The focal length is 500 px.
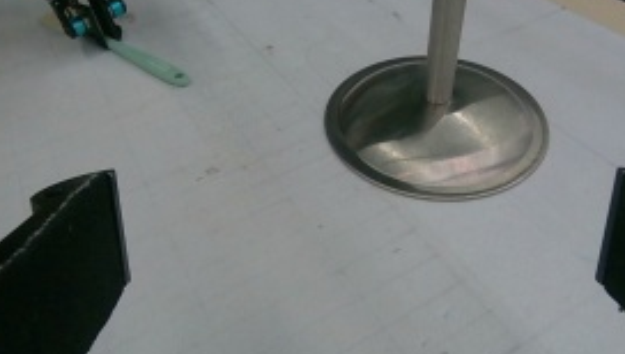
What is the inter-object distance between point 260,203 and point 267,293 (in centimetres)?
6.1

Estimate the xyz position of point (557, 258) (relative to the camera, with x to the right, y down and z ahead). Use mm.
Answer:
(126, 42, 259)

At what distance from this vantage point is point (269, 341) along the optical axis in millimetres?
237

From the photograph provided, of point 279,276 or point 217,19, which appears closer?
point 279,276

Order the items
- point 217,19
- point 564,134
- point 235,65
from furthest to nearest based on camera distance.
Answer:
point 217,19
point 235,65
point 564,134

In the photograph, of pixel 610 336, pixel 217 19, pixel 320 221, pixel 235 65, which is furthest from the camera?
pixel 217 19

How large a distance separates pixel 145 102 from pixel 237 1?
0.163 meters

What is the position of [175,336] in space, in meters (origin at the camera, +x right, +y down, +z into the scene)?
(-0.066, 0.077, 0.241)

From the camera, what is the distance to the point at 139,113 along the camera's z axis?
364mm

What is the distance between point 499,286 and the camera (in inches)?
9.83

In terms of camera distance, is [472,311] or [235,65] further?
[235,65]

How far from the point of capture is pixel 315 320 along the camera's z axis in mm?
242

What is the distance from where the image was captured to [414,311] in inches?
9.58

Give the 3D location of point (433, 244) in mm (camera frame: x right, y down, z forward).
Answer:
(65, 36, 269)

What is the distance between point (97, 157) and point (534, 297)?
10.91 inches

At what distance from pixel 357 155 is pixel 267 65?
0.128 metres

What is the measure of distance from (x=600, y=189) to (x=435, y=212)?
0.320 feet

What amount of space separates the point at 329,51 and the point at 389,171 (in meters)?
0.146

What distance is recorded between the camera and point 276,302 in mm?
251

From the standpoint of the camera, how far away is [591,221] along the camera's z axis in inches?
10.77

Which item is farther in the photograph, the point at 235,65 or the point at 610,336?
the point at 235,65

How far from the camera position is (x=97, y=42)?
1.410 ft

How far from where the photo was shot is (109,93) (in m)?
0.385
